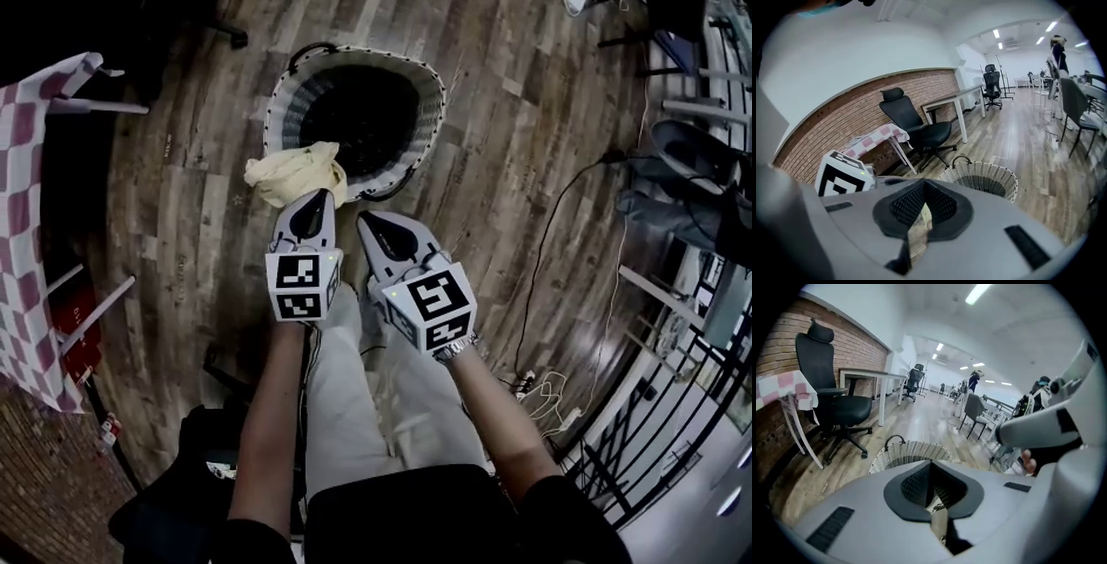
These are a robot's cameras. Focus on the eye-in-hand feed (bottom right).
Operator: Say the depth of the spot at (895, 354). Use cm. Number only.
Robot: 193.3
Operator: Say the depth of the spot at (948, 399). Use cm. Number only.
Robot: 261.3
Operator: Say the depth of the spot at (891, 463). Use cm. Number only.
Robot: 45.2
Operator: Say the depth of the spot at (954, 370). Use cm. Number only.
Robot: 445.3
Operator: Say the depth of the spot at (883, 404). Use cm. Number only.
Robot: 98.0
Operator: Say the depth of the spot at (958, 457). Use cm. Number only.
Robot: 100.5
